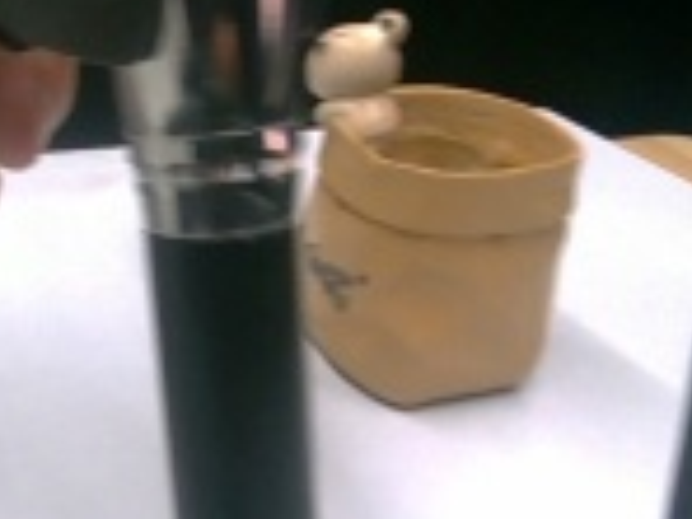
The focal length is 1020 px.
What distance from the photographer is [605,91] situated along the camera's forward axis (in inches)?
52.03

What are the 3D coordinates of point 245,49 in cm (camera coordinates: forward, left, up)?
(10.0, 1.0, 2.0)

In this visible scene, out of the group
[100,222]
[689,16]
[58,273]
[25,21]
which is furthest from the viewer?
[689,16]

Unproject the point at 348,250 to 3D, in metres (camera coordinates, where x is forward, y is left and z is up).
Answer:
(0.306, 0.001, 0.003)

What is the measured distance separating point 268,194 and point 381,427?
20.8 cm

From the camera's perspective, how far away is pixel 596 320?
382mm

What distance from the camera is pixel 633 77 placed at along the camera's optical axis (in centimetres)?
134.2

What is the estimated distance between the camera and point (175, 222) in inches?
4.16

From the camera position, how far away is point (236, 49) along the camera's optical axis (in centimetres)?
10.0

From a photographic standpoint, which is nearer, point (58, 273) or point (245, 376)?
point (245, 376)

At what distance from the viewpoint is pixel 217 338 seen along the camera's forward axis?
0.109 m

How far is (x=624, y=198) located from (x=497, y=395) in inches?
7.73

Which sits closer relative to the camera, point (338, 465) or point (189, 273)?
point (189, 273)

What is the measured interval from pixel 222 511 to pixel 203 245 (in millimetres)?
31

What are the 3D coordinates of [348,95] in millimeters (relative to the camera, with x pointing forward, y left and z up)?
(315, 1, 49)

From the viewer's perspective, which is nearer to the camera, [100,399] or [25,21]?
[25,21]

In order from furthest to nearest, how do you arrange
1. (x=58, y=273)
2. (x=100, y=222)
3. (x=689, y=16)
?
(x=689, y=16) → (x=100, y=222) → (x=58, y=273)

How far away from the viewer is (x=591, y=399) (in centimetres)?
33.4

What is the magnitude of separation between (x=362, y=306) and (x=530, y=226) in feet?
0.169

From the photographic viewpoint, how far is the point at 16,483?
258mm

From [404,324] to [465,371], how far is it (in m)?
0.024

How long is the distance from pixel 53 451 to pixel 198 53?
0.201 metres

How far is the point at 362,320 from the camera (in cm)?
30.9
